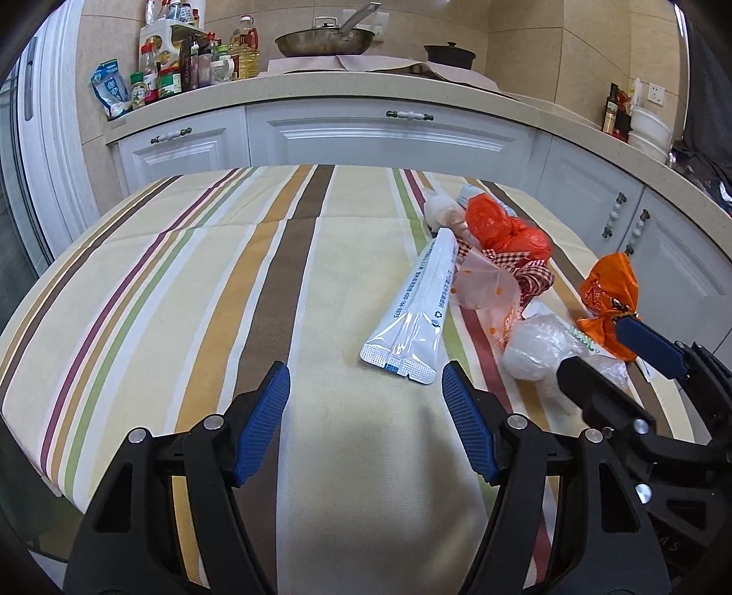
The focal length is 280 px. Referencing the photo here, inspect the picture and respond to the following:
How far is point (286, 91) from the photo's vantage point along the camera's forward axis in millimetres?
490

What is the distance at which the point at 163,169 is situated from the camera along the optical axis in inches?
21.04

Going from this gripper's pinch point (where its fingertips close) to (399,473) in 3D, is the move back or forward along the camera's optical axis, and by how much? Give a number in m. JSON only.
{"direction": "back", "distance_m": 0.018}

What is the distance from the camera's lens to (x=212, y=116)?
48.9cm

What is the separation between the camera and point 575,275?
0.798ft

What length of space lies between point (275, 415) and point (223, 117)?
68.0cm

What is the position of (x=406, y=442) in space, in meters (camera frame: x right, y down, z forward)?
(0.019, 0.072, 0.125)

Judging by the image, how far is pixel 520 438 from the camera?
6.6cm

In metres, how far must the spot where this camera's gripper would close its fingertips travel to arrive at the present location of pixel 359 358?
0.03

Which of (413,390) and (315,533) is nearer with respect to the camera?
(315,533)

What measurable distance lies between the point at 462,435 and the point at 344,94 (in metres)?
0.67

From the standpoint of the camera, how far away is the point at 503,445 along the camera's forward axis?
68mm

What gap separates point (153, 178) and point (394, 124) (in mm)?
642

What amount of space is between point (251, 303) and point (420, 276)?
120 millimetres

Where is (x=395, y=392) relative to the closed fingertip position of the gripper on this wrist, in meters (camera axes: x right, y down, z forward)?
(0.015, 0.018, 0.016)

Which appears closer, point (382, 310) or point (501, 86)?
point (382, 310)

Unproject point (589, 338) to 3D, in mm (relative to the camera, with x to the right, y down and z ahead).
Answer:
(167, 32, 162)

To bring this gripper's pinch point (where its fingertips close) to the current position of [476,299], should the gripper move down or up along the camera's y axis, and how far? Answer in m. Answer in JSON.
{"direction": "up", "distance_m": 0.033}

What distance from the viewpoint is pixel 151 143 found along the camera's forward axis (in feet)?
1.51

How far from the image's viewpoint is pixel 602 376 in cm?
7.7

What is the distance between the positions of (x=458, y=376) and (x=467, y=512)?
2.75 inches

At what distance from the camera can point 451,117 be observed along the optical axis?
1.953 feet

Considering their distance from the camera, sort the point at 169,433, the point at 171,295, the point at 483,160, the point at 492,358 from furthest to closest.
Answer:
the point at 483,160 > the point at 171,295 > the point at 492,358 > the point at 169,433

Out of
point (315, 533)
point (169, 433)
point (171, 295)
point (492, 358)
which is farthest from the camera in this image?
point (171, 295)

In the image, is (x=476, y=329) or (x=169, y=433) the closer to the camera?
(x=169, y=433)

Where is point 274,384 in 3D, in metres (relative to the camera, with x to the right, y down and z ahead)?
(-0.036, 0.034, 0.101)

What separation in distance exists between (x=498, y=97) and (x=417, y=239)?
615mm
